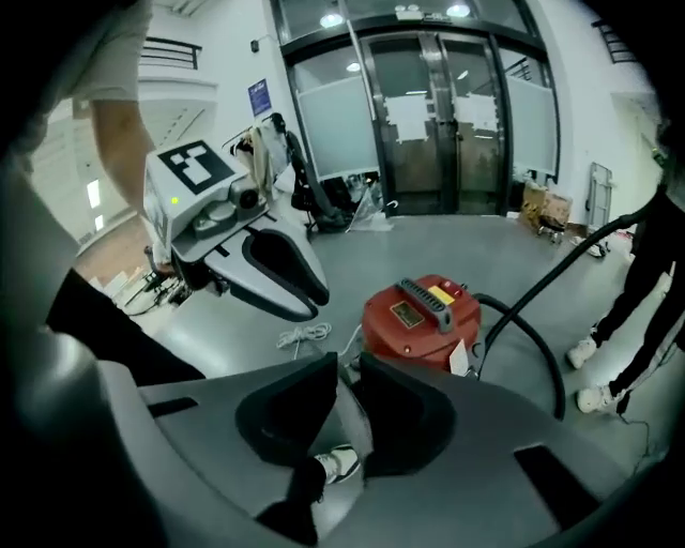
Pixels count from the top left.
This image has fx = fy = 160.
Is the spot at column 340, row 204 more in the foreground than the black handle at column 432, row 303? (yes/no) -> no
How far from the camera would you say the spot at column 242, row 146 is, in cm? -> 136.0 cm, roughly.
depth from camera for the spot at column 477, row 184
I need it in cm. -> Somewhere near 154.1 cm.
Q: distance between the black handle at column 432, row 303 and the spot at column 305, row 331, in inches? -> Somewhere around 28.3 in.
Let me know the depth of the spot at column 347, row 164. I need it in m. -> 1.887 m or so.
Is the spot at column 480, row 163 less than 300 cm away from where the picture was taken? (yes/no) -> yes
